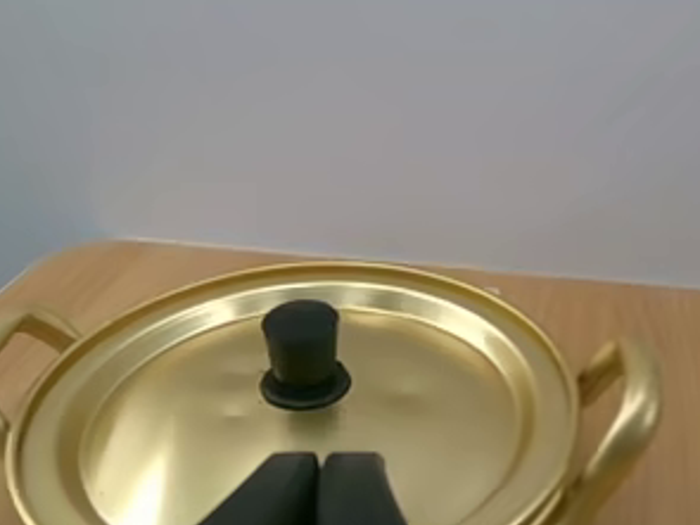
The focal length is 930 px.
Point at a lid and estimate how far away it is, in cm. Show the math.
Location: (404, 367)
Endpoints: (14, 431), (576, 412)
Size in pixels = sqrt((576 - 14)^2 + (431 - 412)^2) = 562 px
Actual size ≈ 15.7 cm
Depth = focal length * actual size / size in pixels = 930 * 15.7 / 562 = 26.0 cm
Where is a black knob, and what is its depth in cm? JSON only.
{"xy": [290, 345], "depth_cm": 24.9}
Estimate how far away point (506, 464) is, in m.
0.243
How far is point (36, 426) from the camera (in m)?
0.261
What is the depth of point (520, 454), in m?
0.243
